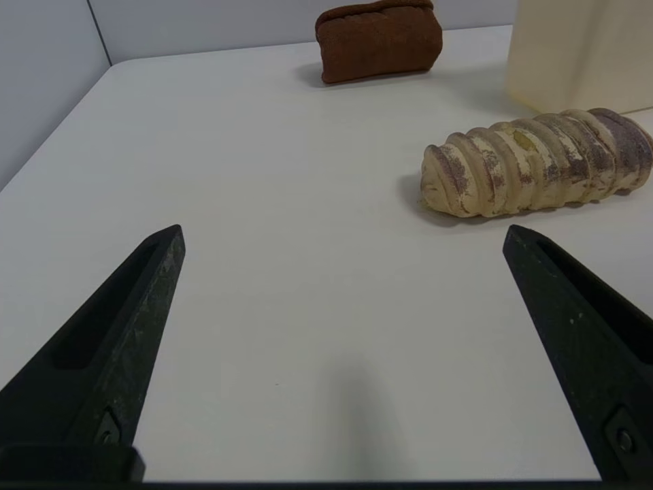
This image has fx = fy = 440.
How far into the scene is the spot at pixel (451, 280), counting from the camera?
Answer:
242 millimetres
How far into the scene is the spot at pixel (75, 28), counting from the camera?
Answer:
509 millimetres
How far into the scene is the spot at pixel (492, 201), counting from the camera?
Answer:
264 millimetres
How far into the scene is the spot at pixel (188, 304), counting from the camera?
Answer:
239 millimetres
How far into the scene is the spot at pixel (271, 154), counting from the camera?
Answer:
365 millimetres
How far into the scene is the spot at pixel (623, 286), counting from the camera?
Answer:
234 millimetres
what is distance of the spot at pixel (517, 103) to the camera
Answer:
410 millimetres
